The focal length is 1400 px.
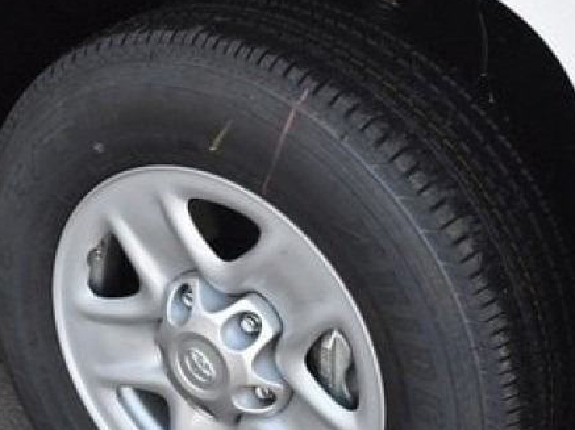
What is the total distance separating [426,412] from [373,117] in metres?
0.36

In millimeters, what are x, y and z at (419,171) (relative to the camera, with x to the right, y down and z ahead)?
(153, -50, 1660)

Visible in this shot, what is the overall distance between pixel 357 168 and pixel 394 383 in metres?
0.27

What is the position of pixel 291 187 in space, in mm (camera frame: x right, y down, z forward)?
(5, -33, 1714)

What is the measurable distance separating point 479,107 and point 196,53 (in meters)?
0.36

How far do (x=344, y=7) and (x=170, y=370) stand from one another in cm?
55

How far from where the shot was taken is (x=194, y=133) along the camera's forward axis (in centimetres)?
178

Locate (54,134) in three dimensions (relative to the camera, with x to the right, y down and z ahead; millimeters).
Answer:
(-318, -110, 1917)

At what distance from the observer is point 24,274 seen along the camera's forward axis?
2064 millimetres

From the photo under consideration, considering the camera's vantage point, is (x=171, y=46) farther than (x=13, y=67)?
No

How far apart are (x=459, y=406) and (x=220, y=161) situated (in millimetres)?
425

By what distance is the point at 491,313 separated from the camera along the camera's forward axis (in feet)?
5.44

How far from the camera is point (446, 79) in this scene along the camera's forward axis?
5.86ft

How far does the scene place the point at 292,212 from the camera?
1.73 metres

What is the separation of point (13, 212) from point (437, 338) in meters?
0.68

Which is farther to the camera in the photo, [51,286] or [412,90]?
[51,286]

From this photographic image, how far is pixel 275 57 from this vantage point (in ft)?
5.68

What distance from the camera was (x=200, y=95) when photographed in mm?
1762

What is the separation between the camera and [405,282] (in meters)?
1.66

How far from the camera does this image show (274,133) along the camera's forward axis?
1707 mm
